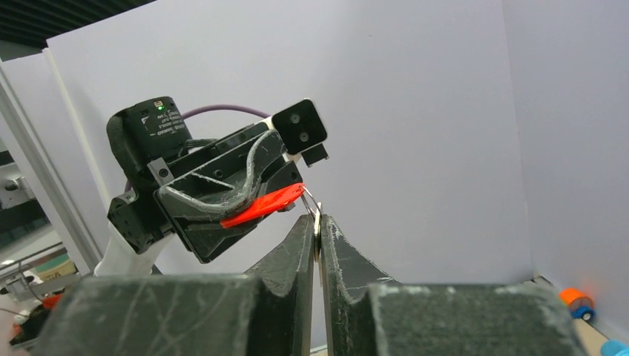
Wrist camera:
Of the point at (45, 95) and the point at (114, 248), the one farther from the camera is the point at (45, 95).
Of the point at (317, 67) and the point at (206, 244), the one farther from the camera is the point at (317, 67).
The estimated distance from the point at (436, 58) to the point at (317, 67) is 27 cm.
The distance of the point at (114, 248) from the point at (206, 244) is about 28 cm.
